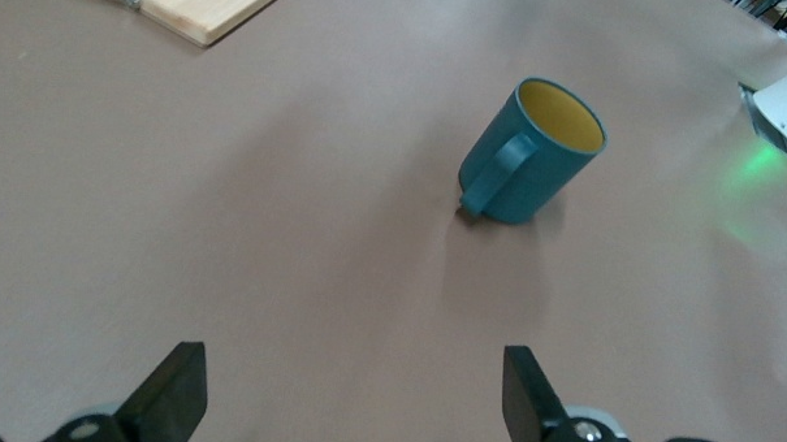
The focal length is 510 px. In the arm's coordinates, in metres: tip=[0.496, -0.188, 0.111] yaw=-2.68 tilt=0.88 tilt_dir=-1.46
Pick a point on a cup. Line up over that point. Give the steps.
Cup: pixel (544, 135)
Going straight down, the gripper lands at: (279, 437)
Offset right in the picture ≈ 0.139 m
Offset up in the picture ≈ 0.176 m
Picture right, in the arm's axes = (cos(yaw), sin(yaw)) = (cos(-2.68), sin(-2.68)) = (-0.895, -0.445)
Picture up, in the arm's axes = (-sin(yaw), cos(yaw)) = (0.445, -0.895)
Move = offset right × picture right + offset up × picture up = 0.139 × (-0.895, -0.445) + 0.176 × (0.445, -0.895) = (-0.046, -0.219) m
Target = tip + move = (0.496, -0.188) + (-0.046, -0.219) = (0.450, -0.407) m
Length of the move = √((-0.046)² + (-0.219)²) = 0.224 m
Lined up before moving (within 0.02 m)? 0.224 ≥ 0.02, so no
